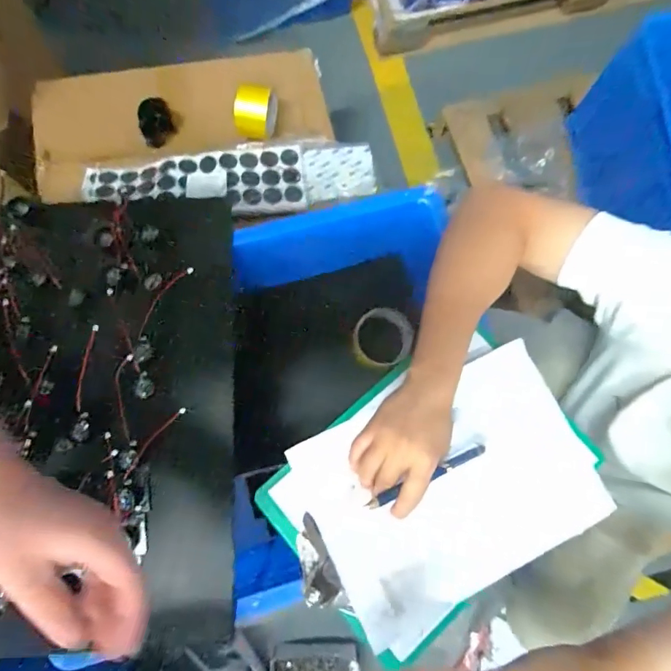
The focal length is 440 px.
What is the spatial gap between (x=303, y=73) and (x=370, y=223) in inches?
19.73

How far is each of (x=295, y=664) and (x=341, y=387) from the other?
70.3 centimetres

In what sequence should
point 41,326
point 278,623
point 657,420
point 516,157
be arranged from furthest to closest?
1. point 516,157
2. point 278,623
3. point 657,420
4. point 41,326

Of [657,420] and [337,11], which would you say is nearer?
[657,420]

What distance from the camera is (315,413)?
0.608m

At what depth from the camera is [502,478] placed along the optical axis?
0.504 m

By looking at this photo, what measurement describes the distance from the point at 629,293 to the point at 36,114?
3.334 feet

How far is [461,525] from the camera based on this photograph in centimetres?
49.5

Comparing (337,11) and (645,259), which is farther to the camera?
(337,11)

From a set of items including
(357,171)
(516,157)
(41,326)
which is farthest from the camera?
(516,157)

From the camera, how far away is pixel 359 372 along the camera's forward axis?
25.15 inches

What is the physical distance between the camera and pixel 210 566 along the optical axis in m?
0.471

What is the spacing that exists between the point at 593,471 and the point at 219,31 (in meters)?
1.509

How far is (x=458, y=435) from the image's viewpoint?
501mm

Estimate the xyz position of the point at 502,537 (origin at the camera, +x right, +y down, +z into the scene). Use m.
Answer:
(0.180, 0.219, 0.479)

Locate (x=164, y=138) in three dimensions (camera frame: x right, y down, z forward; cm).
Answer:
(-33.6, -38.4, 84.4)

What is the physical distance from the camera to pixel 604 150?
103.8 centimetres

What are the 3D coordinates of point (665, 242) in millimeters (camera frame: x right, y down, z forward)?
(360, -101, 484)

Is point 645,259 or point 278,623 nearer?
point 645,259

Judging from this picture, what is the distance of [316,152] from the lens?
804mm

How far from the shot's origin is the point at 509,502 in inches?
19.40

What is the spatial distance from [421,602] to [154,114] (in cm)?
90.3

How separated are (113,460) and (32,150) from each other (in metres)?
0.665
